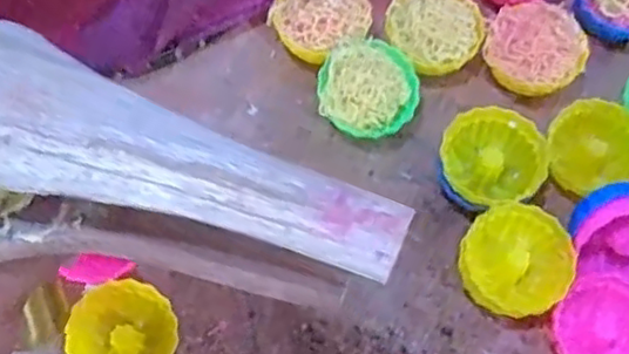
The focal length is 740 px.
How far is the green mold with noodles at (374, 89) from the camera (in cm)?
46.0
